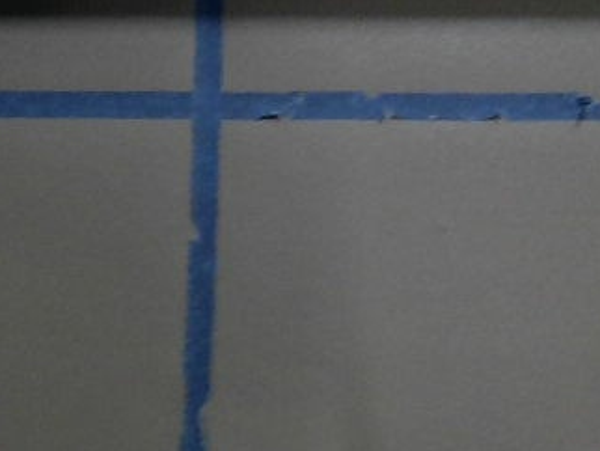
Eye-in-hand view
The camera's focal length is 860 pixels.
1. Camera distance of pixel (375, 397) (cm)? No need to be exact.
28
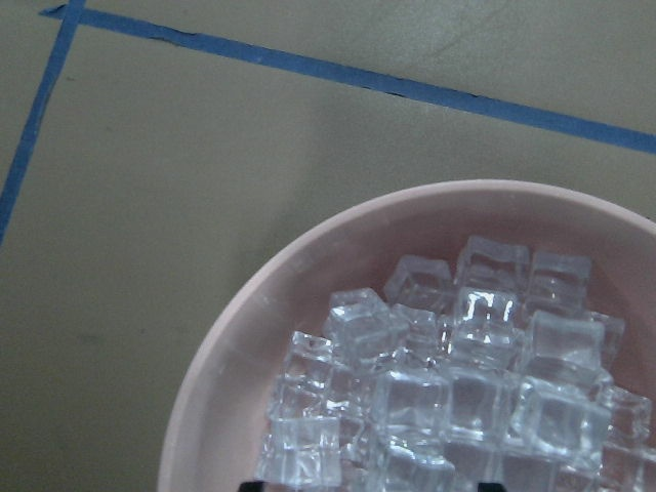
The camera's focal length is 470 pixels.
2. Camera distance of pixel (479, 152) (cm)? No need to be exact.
25
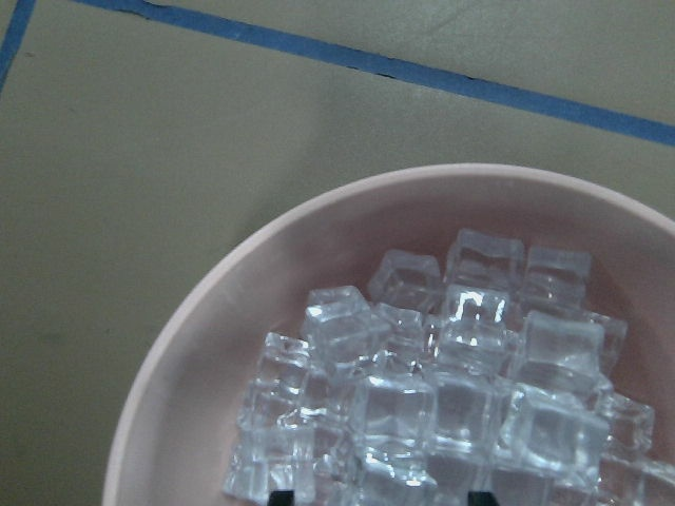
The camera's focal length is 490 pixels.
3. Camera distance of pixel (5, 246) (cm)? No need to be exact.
24
